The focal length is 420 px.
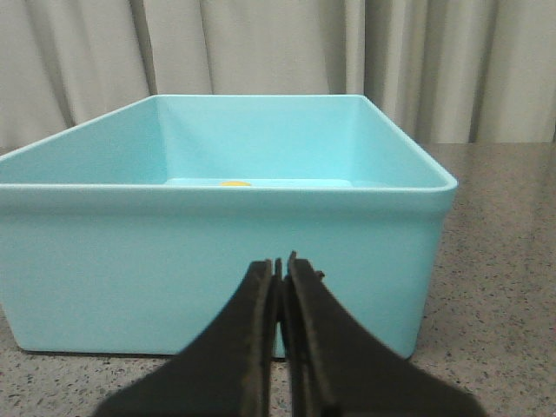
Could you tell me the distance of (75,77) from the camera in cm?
65.2

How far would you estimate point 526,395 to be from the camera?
20.8 cm

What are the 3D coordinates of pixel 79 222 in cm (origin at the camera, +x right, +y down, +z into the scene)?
(-9.2, 1.6, 19.8)

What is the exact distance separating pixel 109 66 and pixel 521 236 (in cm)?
57.1

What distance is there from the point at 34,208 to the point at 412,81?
0.614 metres

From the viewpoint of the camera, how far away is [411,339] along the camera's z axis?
0.222 m

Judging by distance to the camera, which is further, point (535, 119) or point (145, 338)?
point (535, 119)

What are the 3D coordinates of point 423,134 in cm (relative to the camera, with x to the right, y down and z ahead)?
(24.3, -9.2, 71.9)

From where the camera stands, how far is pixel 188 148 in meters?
0.505

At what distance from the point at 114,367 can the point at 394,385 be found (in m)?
0.206

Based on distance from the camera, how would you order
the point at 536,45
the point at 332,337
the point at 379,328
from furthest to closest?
the point at 536,45
the point at 379,328
the point at 332,337

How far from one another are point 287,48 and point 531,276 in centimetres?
46.2

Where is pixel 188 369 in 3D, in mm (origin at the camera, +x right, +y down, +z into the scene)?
(-14, 28, 66)

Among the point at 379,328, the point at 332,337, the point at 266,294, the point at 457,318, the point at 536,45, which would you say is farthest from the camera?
the point at 536,45

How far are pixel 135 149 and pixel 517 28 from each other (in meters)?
0.582

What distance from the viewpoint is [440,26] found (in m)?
0.660

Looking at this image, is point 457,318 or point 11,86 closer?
point 457,318

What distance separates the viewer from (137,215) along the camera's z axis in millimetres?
196

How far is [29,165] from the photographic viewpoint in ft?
0.852

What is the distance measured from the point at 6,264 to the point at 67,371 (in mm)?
64

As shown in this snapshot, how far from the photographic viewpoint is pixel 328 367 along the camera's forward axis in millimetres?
66

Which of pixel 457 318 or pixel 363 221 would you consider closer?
pixel 363 221

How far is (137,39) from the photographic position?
63.1 cm
